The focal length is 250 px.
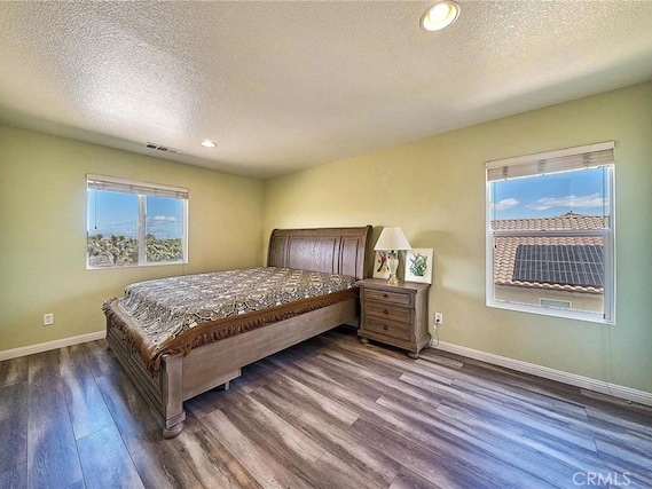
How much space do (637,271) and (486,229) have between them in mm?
1046

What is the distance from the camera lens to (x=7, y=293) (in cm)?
256

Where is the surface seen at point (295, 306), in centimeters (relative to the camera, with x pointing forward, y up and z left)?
(257, -63, 32)

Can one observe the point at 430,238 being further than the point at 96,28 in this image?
Yes

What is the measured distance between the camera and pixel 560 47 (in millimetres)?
1621

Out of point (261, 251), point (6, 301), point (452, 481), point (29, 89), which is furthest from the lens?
point (261, 251)

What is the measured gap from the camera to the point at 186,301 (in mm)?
2069

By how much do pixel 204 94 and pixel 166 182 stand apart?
2103 millimetres

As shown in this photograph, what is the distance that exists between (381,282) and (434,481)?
1952mm

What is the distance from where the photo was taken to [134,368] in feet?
6.59

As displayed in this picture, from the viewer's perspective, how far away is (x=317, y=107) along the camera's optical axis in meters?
2.30

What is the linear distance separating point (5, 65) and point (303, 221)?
334cm

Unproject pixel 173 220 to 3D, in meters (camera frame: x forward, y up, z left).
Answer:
(3.79, 0.37, 2.32)

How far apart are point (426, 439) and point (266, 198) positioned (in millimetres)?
4405

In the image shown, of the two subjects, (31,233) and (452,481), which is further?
(31,233)

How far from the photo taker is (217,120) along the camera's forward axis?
98.9 inches

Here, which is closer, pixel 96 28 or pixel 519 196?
pixel 96 28

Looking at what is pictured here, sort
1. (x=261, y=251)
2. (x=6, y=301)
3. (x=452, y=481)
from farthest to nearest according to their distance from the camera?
(x=261, y=251), (x=6, y=301), (x=452, y=481)

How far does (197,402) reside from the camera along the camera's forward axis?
1.95 meters

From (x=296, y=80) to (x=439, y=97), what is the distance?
1227mm

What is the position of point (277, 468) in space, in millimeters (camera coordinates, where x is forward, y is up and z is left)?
(1388, -1238, 268)

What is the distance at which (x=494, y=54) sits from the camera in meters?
1.67

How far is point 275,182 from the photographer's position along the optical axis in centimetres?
483
